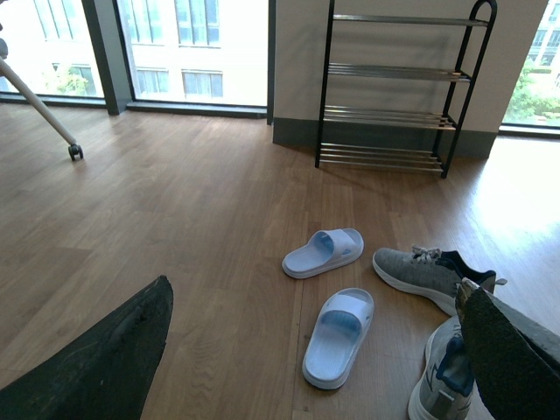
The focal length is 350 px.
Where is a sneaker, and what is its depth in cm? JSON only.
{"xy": [432, 273], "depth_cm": 73.1}
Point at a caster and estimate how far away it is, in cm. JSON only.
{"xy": [74, 149], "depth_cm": 138.3}
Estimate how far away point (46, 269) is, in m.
0.820
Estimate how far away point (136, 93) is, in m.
1.975
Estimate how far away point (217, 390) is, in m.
0.582
